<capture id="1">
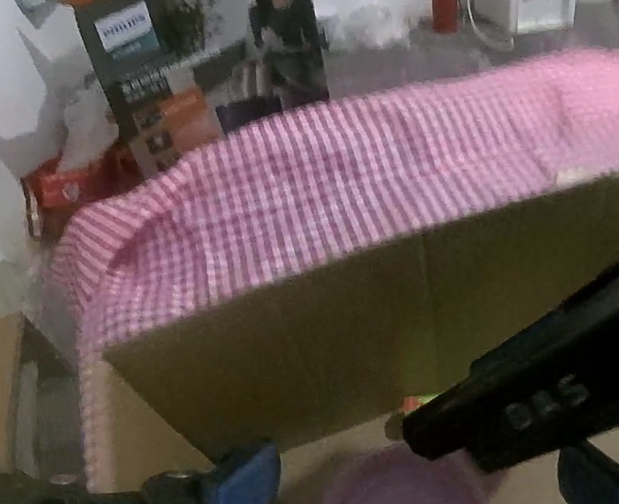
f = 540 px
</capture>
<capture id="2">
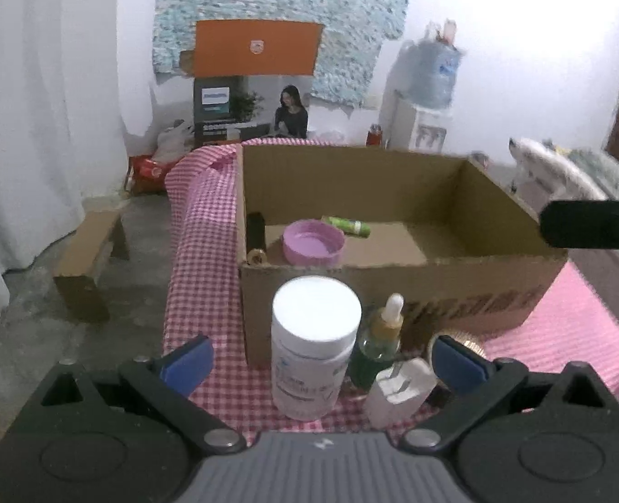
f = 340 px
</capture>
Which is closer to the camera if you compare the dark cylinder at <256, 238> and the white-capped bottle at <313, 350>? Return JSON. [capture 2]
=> {"answer": "white-capped bottle"}
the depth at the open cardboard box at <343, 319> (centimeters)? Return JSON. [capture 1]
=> {"answer_cm": 20.8}
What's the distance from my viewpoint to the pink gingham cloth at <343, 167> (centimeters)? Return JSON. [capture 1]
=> {"answer_cm": 38.3}
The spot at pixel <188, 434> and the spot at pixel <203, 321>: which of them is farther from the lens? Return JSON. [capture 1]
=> {"answer": "spot at pixel <188, 434>"}
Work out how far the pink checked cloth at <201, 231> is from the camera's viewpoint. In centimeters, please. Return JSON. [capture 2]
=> {"answer_cm": 39.6}
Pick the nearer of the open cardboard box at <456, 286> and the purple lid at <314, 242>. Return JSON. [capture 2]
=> {"answer": "open cardboard box"}
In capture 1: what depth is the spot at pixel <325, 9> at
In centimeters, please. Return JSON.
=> {"answer_cm": 155.3}
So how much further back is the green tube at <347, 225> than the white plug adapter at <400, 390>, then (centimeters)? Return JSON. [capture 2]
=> {"answer_cm": 20.7}
